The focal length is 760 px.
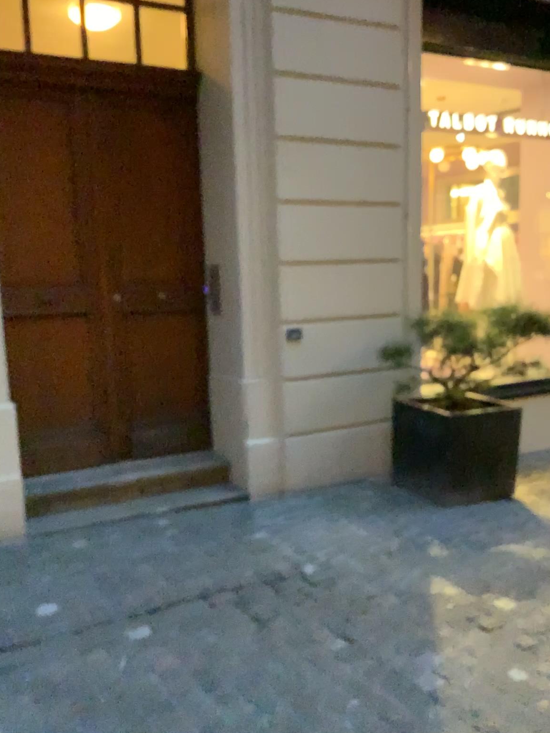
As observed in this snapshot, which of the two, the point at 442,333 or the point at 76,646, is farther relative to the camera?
the point at 442,333

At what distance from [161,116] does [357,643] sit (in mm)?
3616

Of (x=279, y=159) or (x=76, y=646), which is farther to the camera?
(x=279, y=159)

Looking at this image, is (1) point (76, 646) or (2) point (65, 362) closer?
(1) point (76, 646)

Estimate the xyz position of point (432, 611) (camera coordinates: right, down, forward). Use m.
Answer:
(0.66, 1.02, 3.14)

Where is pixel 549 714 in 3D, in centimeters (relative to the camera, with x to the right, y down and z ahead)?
(84, 107, 230)

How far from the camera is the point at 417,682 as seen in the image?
2.53 meters

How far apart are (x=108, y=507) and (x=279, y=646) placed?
2.09 m

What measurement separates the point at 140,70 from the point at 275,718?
3.98 metres

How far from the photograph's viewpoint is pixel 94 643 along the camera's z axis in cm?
298

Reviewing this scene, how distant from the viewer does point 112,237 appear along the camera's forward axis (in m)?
4.94

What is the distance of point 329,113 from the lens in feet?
16.2

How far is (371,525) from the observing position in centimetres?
440

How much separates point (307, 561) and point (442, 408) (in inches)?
59.9

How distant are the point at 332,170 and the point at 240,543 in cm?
247

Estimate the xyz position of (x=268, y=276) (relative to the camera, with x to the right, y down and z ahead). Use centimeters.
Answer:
(-4, -57, 489)

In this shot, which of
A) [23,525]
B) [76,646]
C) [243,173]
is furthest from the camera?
[243,173]

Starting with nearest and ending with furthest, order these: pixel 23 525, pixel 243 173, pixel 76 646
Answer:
pixel 76 646, pixel 23 525, pixel 243 173

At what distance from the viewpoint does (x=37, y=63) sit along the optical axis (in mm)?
4564

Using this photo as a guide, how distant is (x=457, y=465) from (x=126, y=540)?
2.09 meters

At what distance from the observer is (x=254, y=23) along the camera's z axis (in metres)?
4.71

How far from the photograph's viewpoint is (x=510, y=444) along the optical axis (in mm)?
4908

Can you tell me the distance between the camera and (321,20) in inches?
193
